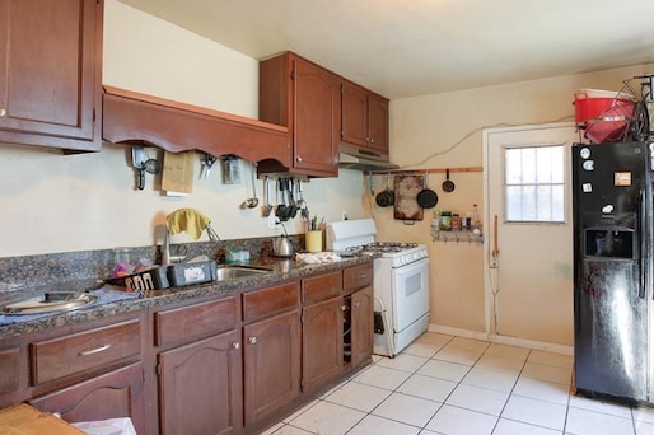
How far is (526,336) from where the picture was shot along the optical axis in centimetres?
368

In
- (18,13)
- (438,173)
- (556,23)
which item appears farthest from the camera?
(438,173)

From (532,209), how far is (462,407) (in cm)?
182

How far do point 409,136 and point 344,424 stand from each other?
2704 millimetres

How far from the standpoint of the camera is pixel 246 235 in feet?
9.75

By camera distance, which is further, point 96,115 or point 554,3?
point 554,3

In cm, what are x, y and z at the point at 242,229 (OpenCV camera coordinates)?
(-59, 8, 295)

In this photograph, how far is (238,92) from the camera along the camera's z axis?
2.87m

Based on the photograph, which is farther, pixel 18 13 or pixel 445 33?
pixel 445 33

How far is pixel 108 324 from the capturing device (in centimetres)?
159

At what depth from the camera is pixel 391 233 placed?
4.29 m

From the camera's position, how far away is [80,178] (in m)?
2.06

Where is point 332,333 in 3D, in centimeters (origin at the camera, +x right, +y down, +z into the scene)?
(4, 77, 283)

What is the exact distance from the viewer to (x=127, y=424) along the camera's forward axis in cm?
145

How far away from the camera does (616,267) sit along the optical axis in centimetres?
256

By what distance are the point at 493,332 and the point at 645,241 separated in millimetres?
1665

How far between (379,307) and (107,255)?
2.07 meters

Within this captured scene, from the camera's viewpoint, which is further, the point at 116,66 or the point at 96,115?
the point at 116,66

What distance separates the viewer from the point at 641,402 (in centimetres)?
255

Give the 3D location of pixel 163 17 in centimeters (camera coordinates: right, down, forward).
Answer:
(-91, -112, 232)

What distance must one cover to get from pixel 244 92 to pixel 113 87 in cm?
101

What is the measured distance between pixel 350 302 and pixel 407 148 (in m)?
1.83

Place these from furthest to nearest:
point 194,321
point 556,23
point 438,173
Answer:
1. point 438,173
2. point 556,23
3. point 194,321
